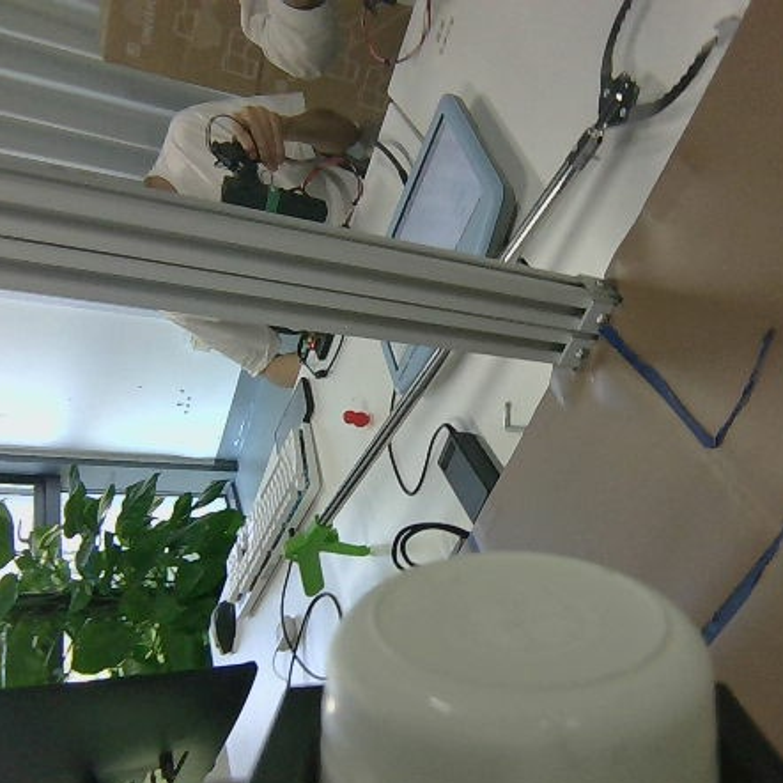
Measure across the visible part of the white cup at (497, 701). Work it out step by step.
Physical span ≈ 5.5 cm
Opposite edges: (325, 701), (713, 701)
Span in the image = 713 - 325 = 388 px
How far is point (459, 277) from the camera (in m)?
0.54
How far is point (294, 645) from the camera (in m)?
1.32
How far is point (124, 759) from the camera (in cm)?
108.4
